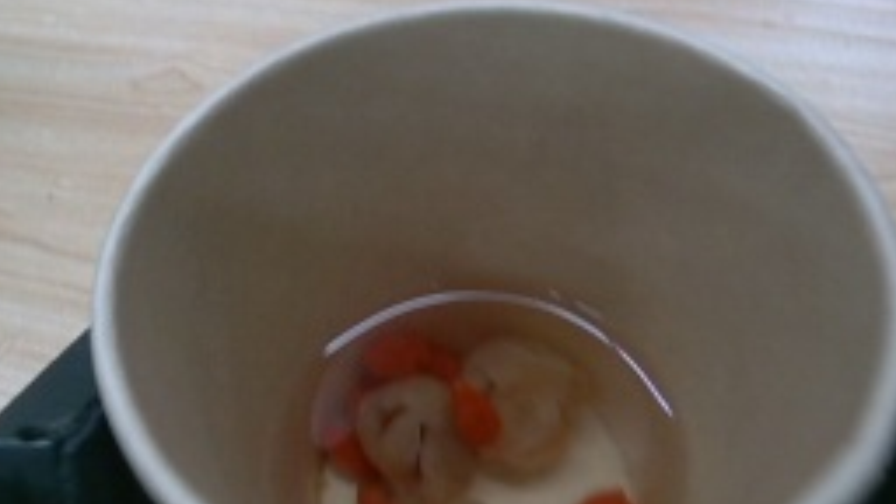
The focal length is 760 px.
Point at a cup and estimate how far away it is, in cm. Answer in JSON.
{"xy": [526, 148], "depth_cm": 9.9}
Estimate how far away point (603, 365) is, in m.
0.127
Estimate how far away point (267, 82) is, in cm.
8.4
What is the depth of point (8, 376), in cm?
16.2
